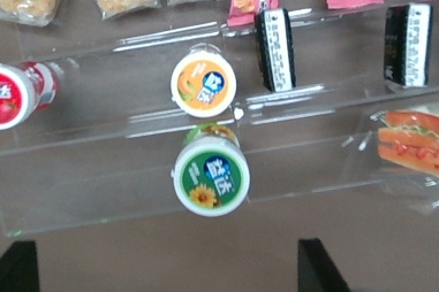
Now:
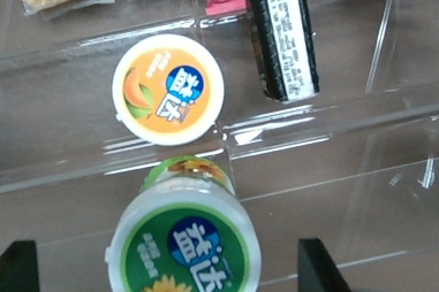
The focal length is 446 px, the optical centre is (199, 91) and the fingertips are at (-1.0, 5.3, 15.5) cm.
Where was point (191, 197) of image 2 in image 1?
[216, 146]
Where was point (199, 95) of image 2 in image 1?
[221, 89]
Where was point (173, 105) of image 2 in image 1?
[206, 94]
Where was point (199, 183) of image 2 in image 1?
[220, 139]
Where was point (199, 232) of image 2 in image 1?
[219, 163]
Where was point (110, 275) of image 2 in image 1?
[174, 183]
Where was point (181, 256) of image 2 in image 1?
[210, 175]
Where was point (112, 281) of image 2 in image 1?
[175, 186]
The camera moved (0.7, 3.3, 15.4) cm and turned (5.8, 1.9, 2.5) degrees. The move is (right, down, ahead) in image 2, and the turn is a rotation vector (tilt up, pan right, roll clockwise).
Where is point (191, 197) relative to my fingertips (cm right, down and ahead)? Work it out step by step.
In image 1: (216, 146)
Lens distortion: small
Without the rotation = (216, 146) rotated by (-5.8, -1.9, -2.5) degrees = (205, 192)
Parallax in x = 205 - 191 = 14 px
Pixels from centre = 205 - 199 = 6 px
Depth = (focal length * move right - pixels from centre * move ahead) / parallax = (446 * 0.7 - 6 * 15.4) / 14 = (312.2 - 92.4) / 14 = 219.8 / 14 = 15.7 cm
Right of the camera = (x - centre x) * depth / focal length = (191 - 199) * 15.7 / 446 = -0.3 cm
Down from the camera = (y - centre y) * depth / focal length = (197 - 91) * 15.7 / 446 = 3.7 cm
From the fingertips = (right, down, depth) - fingertips = (-0.3, 3.7, 15.7) - (-1.0, 5.3, 15.5) = (0.7, -1.6, 0.2) cm
Between the fingers? maybe
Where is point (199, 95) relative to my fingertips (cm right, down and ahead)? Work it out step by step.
In image 1: (221, 89)
Lens distortion: small
Without the rotation = (221, 89) rotated by (-5.8, -1.9, -2.5) degrees = (207, 134)
Parallax in y = 134 - 95 = 39 px
Pixels from centre = 134 - 91 = 43 px
Depth = (focal length * move down - pixels from centre * move ahead) / parallax = (446 * 3.3 - 43 * 15.4) / 39 = (1471.8 - 662.2) / 39 = 809.6 / 39 = 20.8 cm
Right of the camera = (x - centre x) * depth / focal length = (199 - 199) * 20.8 / 446 = 0.0 cm
Down from the camera = (y - centre y) * depth / focal length = (95 - 91) * 20.8 / 446 = 0.2 cm
From the fingertips = (right, down, depth) - fingertips = (0.0, 0.2, 20.8) - (-1.0, 5.3, 15.5) = (1.0, -5.1, 5.3) cm
Between the fingers? no
